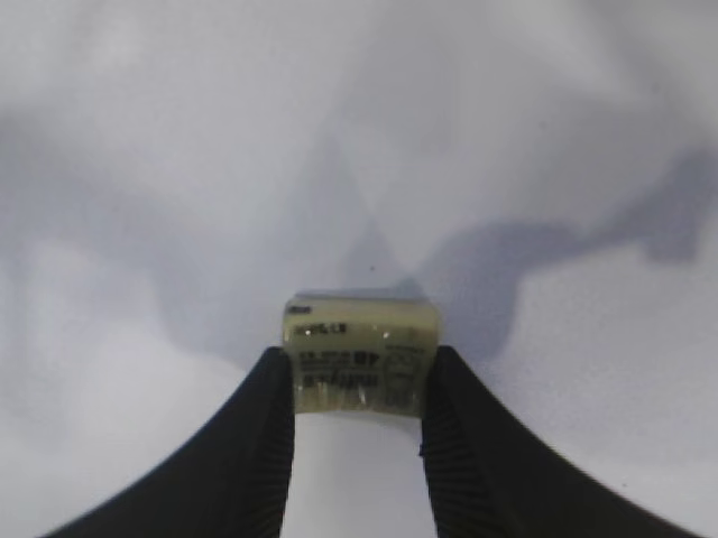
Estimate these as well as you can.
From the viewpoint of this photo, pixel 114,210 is 116 millimetres away.
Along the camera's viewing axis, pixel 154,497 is 67 millimetres out.
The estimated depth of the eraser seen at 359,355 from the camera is 112 millimetres.
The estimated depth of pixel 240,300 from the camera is 122 millimetres.
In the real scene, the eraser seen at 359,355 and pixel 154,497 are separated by 52 millimetres, point to point.
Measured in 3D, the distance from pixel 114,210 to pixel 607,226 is 103 millimetres.
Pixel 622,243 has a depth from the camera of 115 millimetres.
